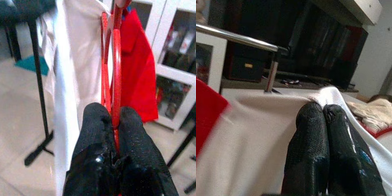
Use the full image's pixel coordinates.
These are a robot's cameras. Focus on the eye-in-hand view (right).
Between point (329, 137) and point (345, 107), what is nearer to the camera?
point (329, 137)

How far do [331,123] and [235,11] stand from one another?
1091 mm

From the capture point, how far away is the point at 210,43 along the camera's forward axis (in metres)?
0.87

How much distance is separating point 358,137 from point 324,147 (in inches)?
0.71

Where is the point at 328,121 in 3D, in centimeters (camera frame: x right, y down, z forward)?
(1.6, 1.1, 7.7)

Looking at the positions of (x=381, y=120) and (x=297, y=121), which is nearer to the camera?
(x=297, y=121)

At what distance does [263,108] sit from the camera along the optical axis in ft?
0.38

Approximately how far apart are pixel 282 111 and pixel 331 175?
0.05 meters

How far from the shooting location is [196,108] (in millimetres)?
334

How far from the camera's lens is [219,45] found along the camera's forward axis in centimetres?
89.4

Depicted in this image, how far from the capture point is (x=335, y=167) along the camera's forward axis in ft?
0.20

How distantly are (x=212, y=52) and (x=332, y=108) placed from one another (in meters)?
0.95

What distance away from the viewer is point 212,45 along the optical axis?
0.88m

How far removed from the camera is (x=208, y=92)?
331mm

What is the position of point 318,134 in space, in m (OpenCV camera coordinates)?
(0.010, 0.014, 0.063)

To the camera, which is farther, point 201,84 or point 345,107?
point 201,84

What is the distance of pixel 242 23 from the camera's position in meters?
0.98

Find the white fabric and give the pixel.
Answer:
(254,139)
